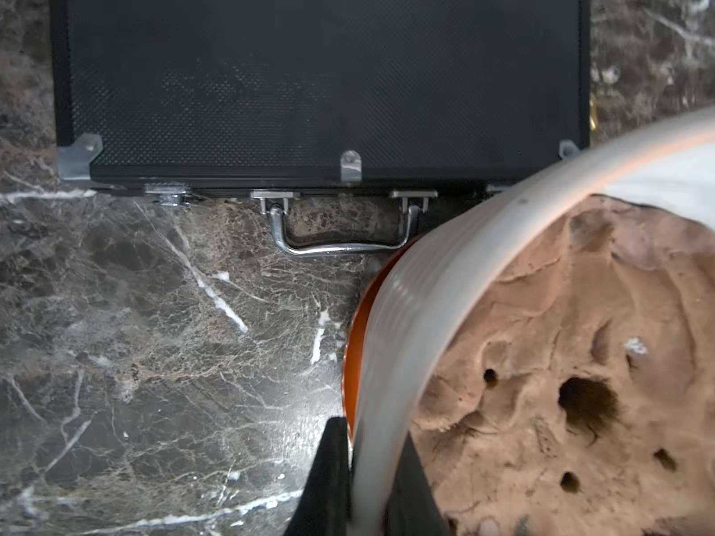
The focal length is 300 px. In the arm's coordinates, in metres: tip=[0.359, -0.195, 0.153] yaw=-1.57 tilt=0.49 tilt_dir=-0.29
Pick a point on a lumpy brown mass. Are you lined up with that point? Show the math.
Lumpy brown mass: at (552, 391)
Spot straight below the gripper: (367, 430)
Error right in the picture ~ 0.070 m
Error up in the picture ~ 0.004 m
Picture right, in the arm's axes = (cos(yaw), sin(yaw)) = (cos(-1.57), sin(-1.57)) = (0.001, -1.000)
Picture up, in the arm's axes = (-sin(yaw), cos(yaw)) = (1.000, 0.001)
Move = error right * picture right + error up * picture up = 0.070 * (0.001, -1.000) + 0.004 * (1.000, 0.001) = (0.004, -0.070) m
Goal = tip + move = (0.359, -0.195) + (0.004, -0.070) = (0.363, -0.265) m
Distance to move = sqrt(0.004**2 + (-0.070)**2) = 0.070 m
Lined up (within 0.02 m)? 0.070 >= 0.02, so no
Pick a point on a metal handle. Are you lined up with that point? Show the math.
Metal handle: at (343, 248)
Spot straight below the gripper: (367, 430)
Error right in the picture ~ 0.003 m
Error up in the picture ~ 0.059 m
Picture right, in the arm's axes = (cos(yaw), sin(yaw)) = (cos(-1.57), sin(-1.57)) = (0.001, -1.000)
Picture up, in the arm's axes = (-sin(yaw), cos(yaw)) = (1.000, 0.001)
Move = error right * picture right + error up * picture up = 0.003 * (0.001, -1.000) + 0.059 * (1.000, 0.001) = (0.059, -0.003) m
Goal = tip + move = (0.359, -0.195) + (0.059, -0.003) = (0.418, -0.198) m
Distance to move = sqrt(0.059**2 + (-0.003)**2) = 0.059 m
Lined up (within 0.02 m)? 0.059 >= 0.02, so no
